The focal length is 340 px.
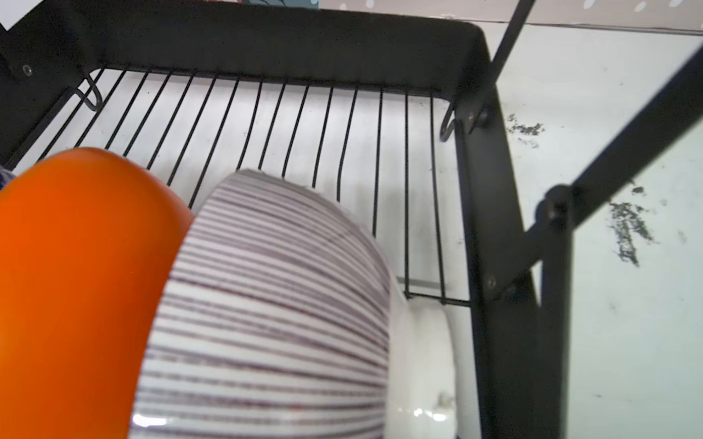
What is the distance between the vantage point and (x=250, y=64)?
25.1cm

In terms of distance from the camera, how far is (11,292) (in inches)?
2.59

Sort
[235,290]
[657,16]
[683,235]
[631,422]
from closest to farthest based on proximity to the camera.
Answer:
[235,290], [631,422], [683,235], [657,16]

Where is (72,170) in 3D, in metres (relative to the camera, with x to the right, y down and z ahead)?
(-0.076, -0.012, 0.085)

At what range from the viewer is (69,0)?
0.719 feet

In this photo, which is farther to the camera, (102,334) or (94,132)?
(94,132)

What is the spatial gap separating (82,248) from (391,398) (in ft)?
0.263

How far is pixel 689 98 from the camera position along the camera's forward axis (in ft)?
0.238

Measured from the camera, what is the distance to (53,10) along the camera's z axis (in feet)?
0.701

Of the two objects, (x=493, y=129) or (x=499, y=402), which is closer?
(x=499, y=402)

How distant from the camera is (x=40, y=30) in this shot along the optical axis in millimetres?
207

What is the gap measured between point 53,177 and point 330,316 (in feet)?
0.263

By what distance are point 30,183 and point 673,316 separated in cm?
29.2

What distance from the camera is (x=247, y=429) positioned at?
0.166 ft

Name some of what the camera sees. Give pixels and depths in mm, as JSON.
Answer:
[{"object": "orange bowl", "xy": [32, 325], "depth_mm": 67}, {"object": "white ribbed bowl", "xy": [267, 339], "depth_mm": 56}]

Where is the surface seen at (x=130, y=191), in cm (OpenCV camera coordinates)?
(-6.5, -0.7, 9.4)

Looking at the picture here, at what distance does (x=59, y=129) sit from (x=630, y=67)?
0.462 meters

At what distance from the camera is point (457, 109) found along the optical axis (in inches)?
9.45
